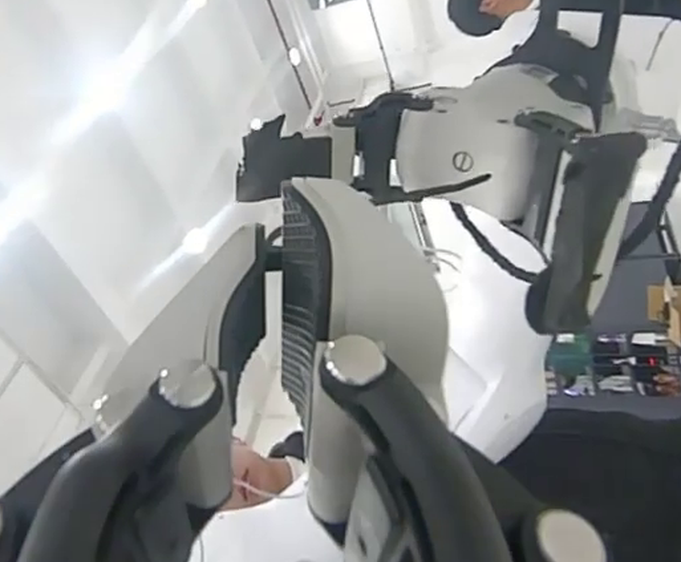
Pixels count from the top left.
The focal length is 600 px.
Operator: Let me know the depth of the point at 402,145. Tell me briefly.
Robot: From the lens, the point at 402,145 is about 26.1 cm away.
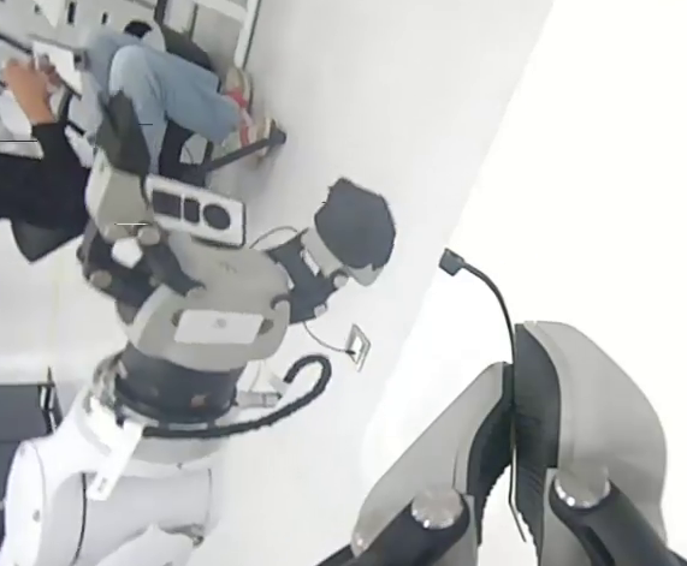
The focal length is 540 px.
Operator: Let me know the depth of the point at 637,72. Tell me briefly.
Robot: From the lens, the point at 637,72 is about 36.4 cm away.
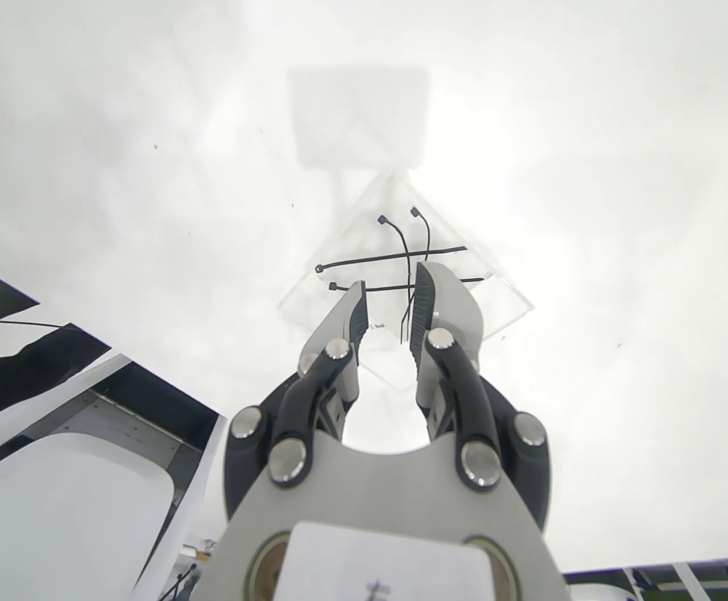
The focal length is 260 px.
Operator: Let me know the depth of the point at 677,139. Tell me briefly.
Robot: From the lens, the point at 677,139 is about 11.7 cm away.
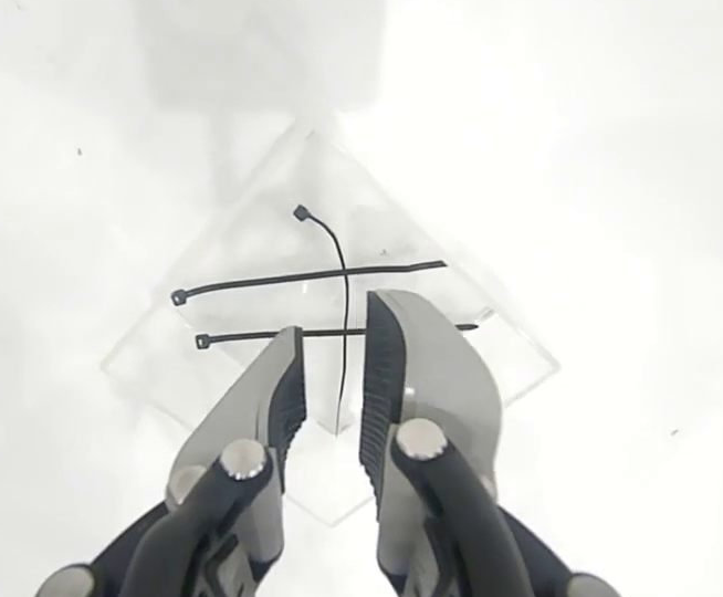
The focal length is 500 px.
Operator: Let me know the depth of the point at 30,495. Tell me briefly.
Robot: From the lens, the point at 30,495 is about 21.5 cm away.
